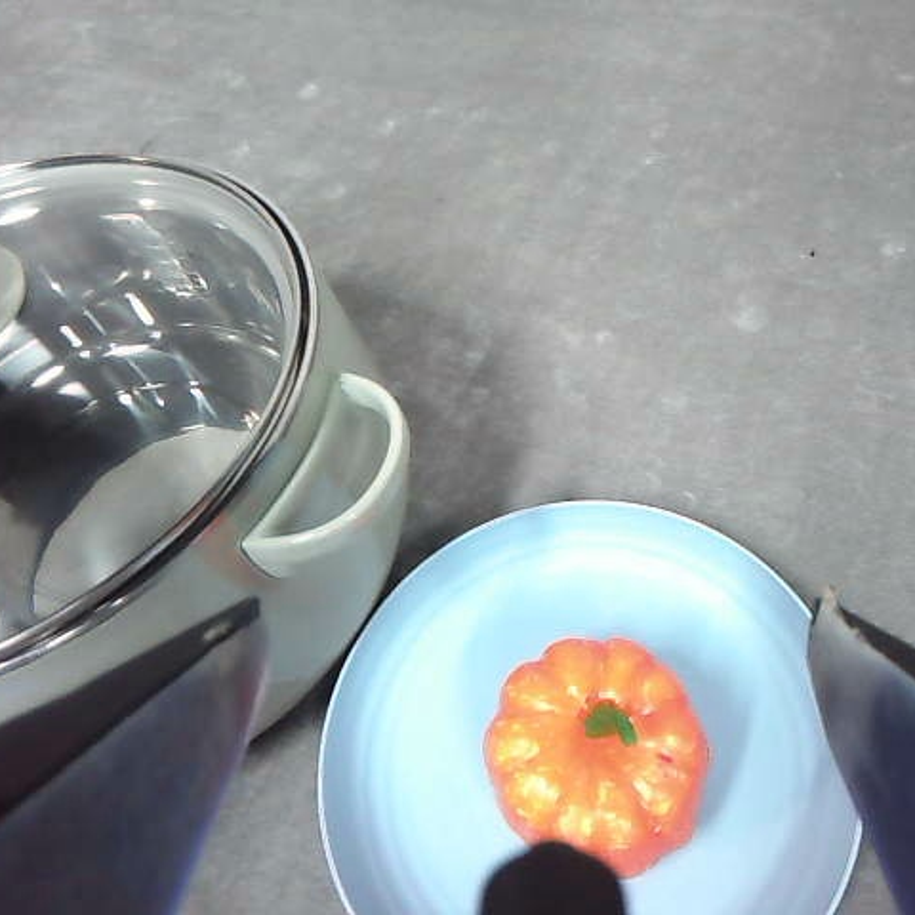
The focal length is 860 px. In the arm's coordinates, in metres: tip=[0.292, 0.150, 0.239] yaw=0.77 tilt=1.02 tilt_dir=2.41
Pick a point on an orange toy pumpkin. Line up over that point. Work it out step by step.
Orange toy pumpkin: at (595, 765)
Where the gripper would land: (596, 882)
Offset right in the picture ≈ 0.003 m
Offset up in the picture ≈ 0.029 m
Picture right, in the arm's axes = (cos(yaw), sin(yaw)) = (cos(0.77), sin(0.77)) = (0.718, 0.696)
Picture up, in the arm's axes = (-sin(yaw), cos(yaw)) = (-0.696, 0.718)
Move = offset right × picture right + offset up × picture up = 0.003 × (0.718, 0.696) + 0.029 × (-0.696, 0.718) = (-0.018, 0.023) m
Target = tip + move = (0.292, 0.150) + (-0.018, 0.023) = (0.274, 0.173) m
Length of the move = √((-0.018)² + 0.023²) = 0.029 m
Lined up before the move (within 0.02 m)? 0.029 ≥ 0.02, so no
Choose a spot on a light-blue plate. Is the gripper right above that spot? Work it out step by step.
Light-blue plate: at (431, 689)
Where the gripper would land: (596, 882)
Offset right in the picture ≈ -0.067 m
Offset up in the picture ≈ 0.079 m
Picture right, in the arm's axes = (cos(yaw), sin(yaw)) = (cos(0.77), sin(0.77)) = (0.718, 0.696)
Picture up, in the arm's axes = (-sin(yaw), cos(yaw)) = (-0.696, 0.718)
Move = offset right × picture right + offset up × picture up = -0.067 × (0.718, 0.696) + 0.079 × (-0.696, 0.718) = (-0.103, 0.010) m
Target = tip + move = (0.292, 0.150) + (-0.103, 0.010) = (0.189, 0.160) m
Length of the move = √((-0.103)² + 0.010²) = 0.103 m
Lined up (within 0.02 m)? 0.103 ≥ 0.02, so no
